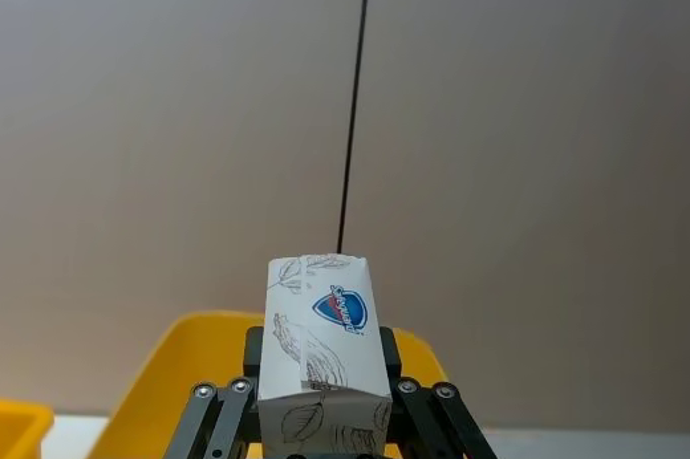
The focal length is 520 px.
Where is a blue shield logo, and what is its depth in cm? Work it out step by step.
Position in the image: (343, 309)
Endpoints: (324, 296), (366, 319)
Apparent span = √((366 − 324)² + (319 − 296)²) = 48 px
Physical span ≈ 1.4 cm
Depth = focal length × physical span / apparent span = 520 × 1.4 / 48 = 15.2 cm
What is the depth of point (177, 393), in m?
0.408
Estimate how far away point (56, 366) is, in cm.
46.6
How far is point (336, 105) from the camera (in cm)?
42.1
